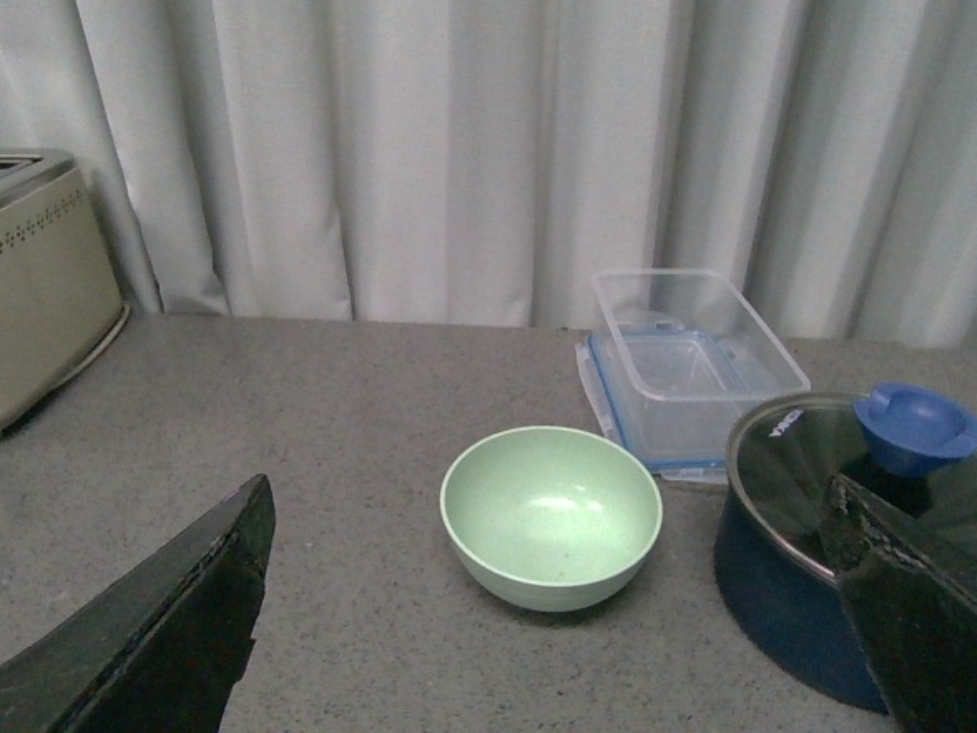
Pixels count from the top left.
teleop check: sideways distance from claw to the green bowl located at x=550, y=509?
41 mm to the right to line up with the green bowl.
How far is the green bowl beyond where the jaws currently end, along the gripper axis?
Something like 264 mm.
Find how much the green bowl is above or below the end effector axis, per the wrist camera.
The green bowl is 260 mm down.
